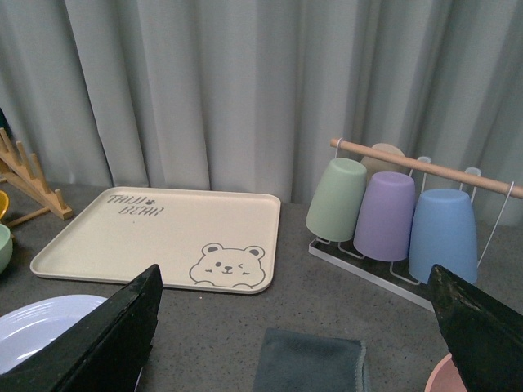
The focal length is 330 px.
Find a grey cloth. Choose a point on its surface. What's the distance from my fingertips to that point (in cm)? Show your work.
Where the fingertips would meet: at (287, 273), depth ≈ 10.0 cm
Grey cloth: at (310, 363), depth ≈ 36.0 cm
Forward = object depth - fingertip depth = 36.0 - 10.0 = 26.0 cm
Right of the fingertips ≈ 4.7 cm
Down from the fingertips ≈ 15.9 cm
Distance = sqrt(forward^2 + right^2 + down^2) = sqrt(26.0^2 + 4.7^2 + 15.9^2) = 30.8 cm
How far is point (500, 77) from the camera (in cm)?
53.7
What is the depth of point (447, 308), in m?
0.090
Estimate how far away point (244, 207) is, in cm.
67.1
